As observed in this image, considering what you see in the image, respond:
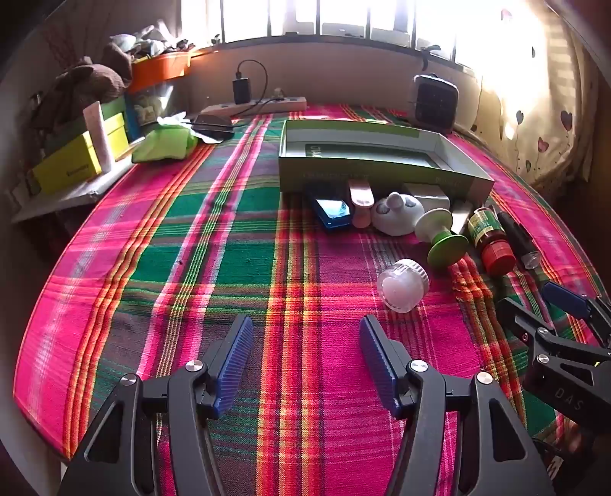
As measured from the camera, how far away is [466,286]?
14.0 centimetres

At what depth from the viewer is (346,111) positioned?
1.580ft

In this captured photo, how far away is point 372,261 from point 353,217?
0.129 feet

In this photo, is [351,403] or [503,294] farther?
[503,294]

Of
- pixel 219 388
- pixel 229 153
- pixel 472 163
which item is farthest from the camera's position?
pixel 229 153

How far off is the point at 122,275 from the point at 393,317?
19.7 cm

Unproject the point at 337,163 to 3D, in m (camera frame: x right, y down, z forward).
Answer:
(0.028, -0.081, 0.186)

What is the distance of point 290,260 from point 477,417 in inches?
5.36

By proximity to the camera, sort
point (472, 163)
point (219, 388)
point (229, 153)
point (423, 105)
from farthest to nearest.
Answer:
point (423, 105)
point (229, 153)
point (472, 163)
point (219, 388)

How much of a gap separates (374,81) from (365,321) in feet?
2.250

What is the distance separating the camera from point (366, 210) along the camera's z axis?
173mm

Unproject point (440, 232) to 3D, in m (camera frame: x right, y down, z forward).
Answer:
(0.095, -0.019, 0.144)

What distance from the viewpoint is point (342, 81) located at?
514mm

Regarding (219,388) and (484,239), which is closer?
(219,388)

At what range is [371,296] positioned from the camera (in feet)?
0.450

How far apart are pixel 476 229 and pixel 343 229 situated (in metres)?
0.114

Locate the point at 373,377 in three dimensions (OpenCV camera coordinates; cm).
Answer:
(2.9, 5.0, 8.8)

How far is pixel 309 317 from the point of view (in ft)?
0.419

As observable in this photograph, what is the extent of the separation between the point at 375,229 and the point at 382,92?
597 millimetres

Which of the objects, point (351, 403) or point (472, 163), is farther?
point (472, 163)

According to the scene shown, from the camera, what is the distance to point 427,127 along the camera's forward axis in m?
0.414

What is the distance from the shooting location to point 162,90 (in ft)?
1.320

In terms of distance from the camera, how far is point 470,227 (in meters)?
0.166
